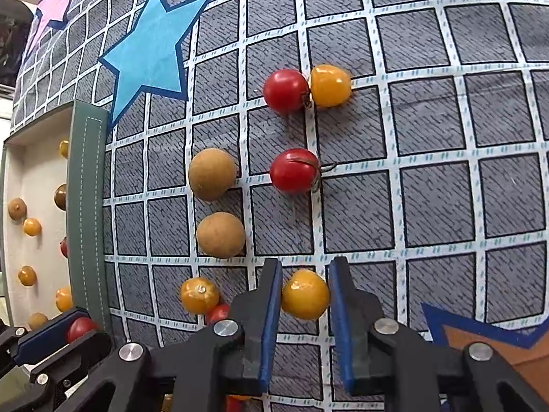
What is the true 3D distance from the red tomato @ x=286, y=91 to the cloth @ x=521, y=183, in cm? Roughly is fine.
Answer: 12
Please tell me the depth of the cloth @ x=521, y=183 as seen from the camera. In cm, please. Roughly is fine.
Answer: 12
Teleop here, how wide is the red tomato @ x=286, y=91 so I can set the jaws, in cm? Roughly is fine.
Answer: 2
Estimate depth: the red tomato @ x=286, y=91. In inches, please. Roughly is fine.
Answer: 6
